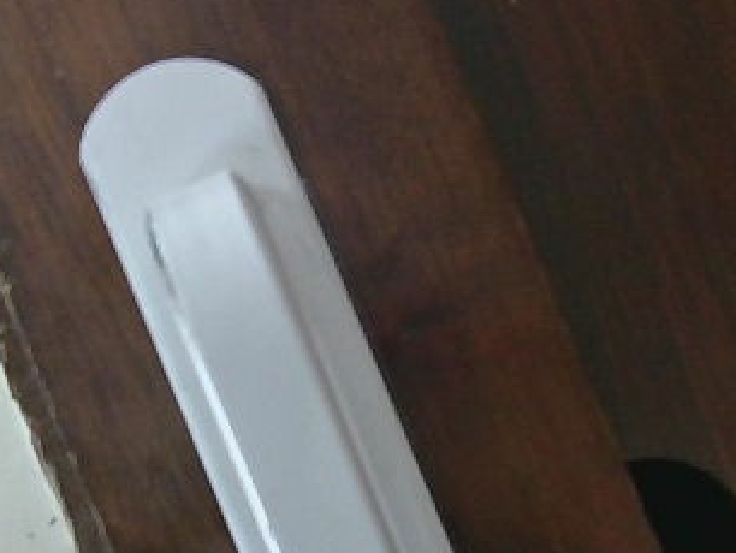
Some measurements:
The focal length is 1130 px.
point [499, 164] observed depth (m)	0.186
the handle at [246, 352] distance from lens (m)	0.144
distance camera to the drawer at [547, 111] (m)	0.199
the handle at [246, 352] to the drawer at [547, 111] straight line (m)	0.082
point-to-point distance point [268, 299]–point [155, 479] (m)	0.050
